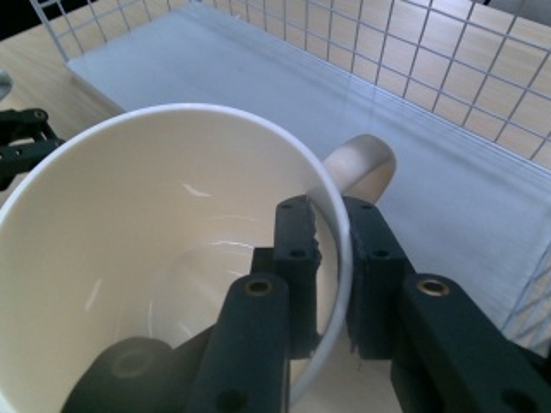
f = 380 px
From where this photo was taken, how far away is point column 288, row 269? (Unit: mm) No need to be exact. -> 76 mm.
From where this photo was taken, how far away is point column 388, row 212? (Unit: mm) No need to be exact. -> 228 mm.
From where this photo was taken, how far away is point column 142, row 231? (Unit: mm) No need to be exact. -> 168 mm.
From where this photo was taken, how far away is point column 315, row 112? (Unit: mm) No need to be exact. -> 286 mm.
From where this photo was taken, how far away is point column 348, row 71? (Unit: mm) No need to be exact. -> 315 mm.
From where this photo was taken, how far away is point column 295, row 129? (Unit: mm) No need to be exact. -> 277 mm.
